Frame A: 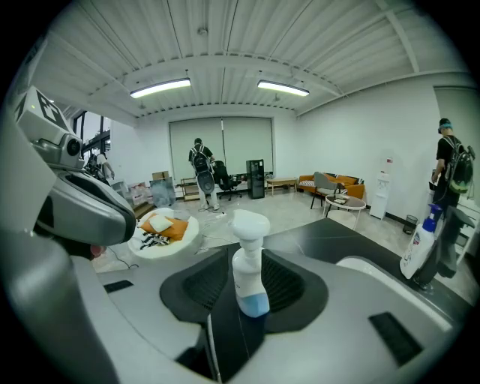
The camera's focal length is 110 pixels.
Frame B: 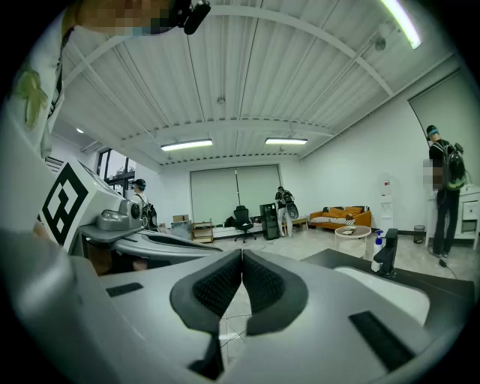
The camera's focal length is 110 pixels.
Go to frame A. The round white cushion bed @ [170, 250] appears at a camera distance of 3.3 ft.
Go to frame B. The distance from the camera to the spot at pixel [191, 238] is 11.1 ft.
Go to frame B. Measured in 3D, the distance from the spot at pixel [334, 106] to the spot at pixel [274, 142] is 5.5 ft.
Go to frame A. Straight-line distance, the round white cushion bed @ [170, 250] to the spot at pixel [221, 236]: 2.7 ft.
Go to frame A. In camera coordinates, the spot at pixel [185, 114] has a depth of 9.7 ft.
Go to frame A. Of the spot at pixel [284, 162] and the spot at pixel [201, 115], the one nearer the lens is the spot at pixel [201, 115].
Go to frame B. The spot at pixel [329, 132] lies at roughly 8.4 ft from the camera.
